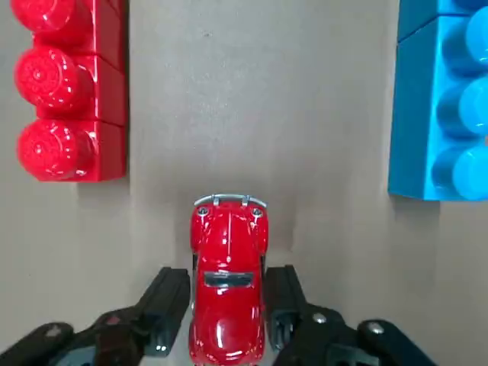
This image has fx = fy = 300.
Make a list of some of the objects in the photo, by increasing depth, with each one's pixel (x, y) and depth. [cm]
1. red toy block: [62, 86], 12.6 cm
2. red toy block: [78, 27], 13.2 cm
3. red toy block: [86, 151], 13.8 cm
4. blue toy block: [438, 151], 15.3 cm

